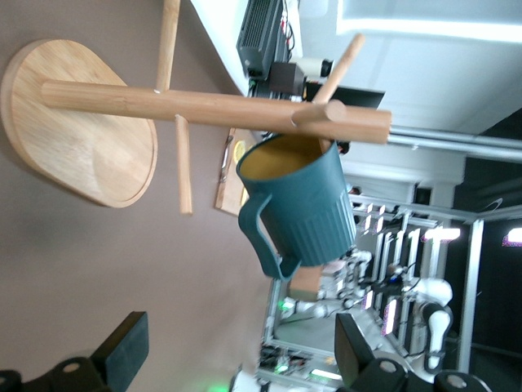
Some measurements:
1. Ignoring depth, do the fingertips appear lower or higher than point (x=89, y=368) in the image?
higher
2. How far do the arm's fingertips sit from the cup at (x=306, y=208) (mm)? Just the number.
99
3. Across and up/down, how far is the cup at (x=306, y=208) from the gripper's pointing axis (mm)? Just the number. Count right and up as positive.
42, 49
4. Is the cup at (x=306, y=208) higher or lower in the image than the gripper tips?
higher
